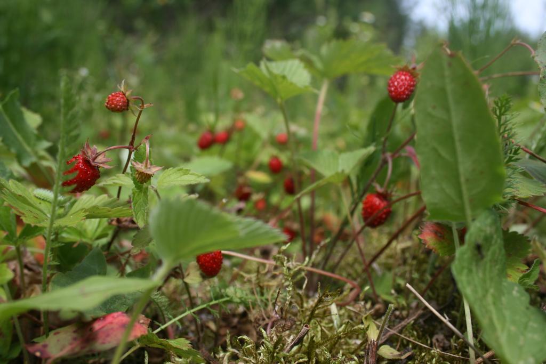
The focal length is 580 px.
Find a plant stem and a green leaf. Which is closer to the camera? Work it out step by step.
Plant stem: at (312, 170), depth ≈ 27.3 cm
Green leaf: at (456, 140), depth ≈ 15.3 cm
Comparison: 15.3 < 27.3
Closer: green leaf
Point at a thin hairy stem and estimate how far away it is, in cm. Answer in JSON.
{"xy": [133, 138], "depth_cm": 18.2}
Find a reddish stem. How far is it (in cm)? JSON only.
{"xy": [309, 269], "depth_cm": 20.0}
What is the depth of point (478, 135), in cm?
15.0
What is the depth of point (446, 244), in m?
0.18
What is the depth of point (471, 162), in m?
0.15
